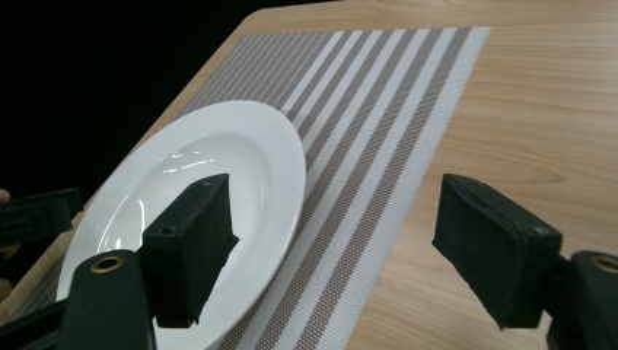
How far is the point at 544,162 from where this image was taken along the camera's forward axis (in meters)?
0.17

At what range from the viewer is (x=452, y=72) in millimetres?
239

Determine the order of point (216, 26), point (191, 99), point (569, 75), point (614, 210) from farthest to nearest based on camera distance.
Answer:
point (216, 26) > point (191, 99) > point (569, 75) > point (614, 210)

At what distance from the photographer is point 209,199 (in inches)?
3.23

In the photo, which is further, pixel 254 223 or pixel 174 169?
pixel 174 169

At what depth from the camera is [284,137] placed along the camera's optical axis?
0.22m

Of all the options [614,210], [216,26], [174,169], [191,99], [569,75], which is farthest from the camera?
[216,26]

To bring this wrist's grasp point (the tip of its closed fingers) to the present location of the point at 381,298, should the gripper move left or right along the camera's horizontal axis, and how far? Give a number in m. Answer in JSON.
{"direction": "right", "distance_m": 0.031}

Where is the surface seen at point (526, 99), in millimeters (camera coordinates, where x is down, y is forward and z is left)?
(-48, 201, -140)

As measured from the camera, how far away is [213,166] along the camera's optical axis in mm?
276

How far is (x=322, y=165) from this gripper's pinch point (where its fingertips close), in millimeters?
130

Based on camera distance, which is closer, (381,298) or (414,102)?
(381,298)

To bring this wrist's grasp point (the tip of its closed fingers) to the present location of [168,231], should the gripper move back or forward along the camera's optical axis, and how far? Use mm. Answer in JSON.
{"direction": "back", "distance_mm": 44}

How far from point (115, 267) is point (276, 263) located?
10.9 centimetres

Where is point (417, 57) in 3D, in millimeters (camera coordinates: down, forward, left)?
(-98, 264, -91)

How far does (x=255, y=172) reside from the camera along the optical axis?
24.5 cm

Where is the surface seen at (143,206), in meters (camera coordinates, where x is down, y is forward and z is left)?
(0.028, 0.277, 0.145)

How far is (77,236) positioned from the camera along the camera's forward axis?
258 millimetres

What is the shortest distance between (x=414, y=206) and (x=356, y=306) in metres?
0.07

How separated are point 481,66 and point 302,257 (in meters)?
0.19

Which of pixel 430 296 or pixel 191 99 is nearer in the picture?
pixel 430 296

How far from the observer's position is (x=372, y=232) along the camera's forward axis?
0.639 ft

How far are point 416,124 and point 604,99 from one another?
0.340 feet

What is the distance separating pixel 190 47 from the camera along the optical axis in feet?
2.37

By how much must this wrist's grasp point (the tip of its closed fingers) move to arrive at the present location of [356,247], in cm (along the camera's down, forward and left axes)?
(3.8, 8.1, -2.0)

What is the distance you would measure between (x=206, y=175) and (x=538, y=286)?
0.837 ft

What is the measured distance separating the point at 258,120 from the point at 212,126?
2.10 inches
